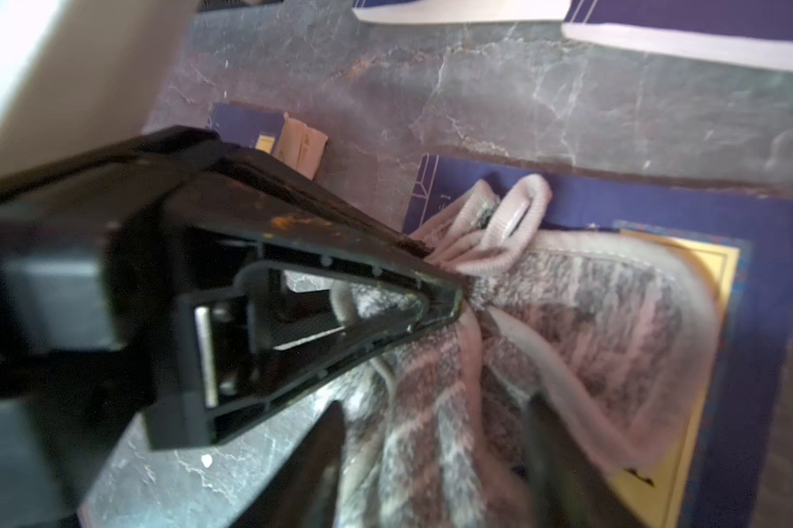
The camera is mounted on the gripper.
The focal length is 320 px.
fingertips to the book at (788, 14) along approach axis - 6 cm.
the grey fluffy cloth at (586, 323) offset from fingertips - Right 5 cm, then up 1 cm, then forward 3 cm.
horizontal and vertical end effector correction for the book at (788, 14) - Right 11 cm, then up 10 cm.
